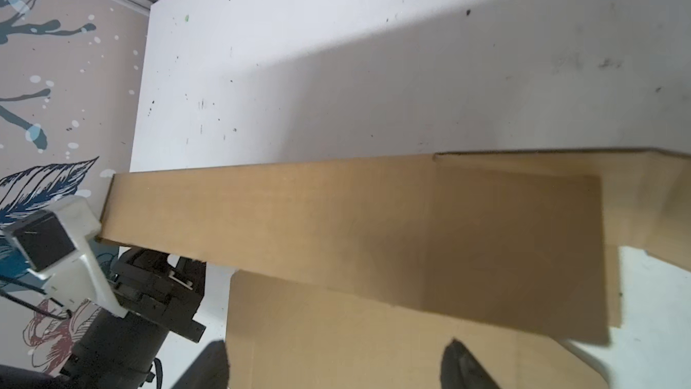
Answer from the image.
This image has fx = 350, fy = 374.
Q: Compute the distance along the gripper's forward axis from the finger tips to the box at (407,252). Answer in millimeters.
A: 31 millimeters
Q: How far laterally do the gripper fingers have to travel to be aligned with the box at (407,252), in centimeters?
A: 2.6 centimeters right
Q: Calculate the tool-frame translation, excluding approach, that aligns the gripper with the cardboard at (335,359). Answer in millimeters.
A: 2 millimeters right, 210 millimeters down
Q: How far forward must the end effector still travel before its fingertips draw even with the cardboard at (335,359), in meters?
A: 0.147 meters
